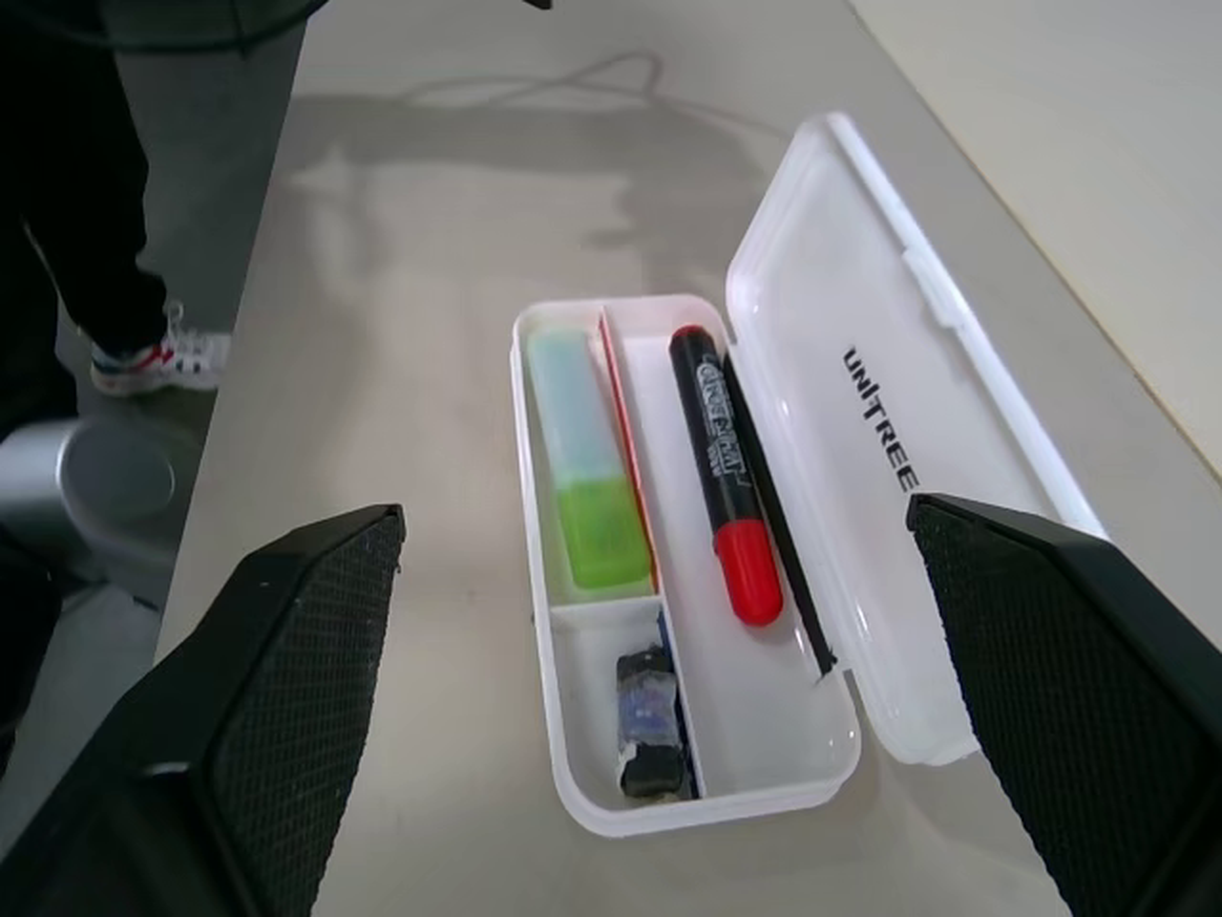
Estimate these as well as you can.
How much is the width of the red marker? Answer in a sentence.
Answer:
Edge to edge, the red marker spans 1.8 cm.
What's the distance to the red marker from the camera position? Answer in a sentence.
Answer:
In this image, the depth of the red marker is roughly 25.3 cm.
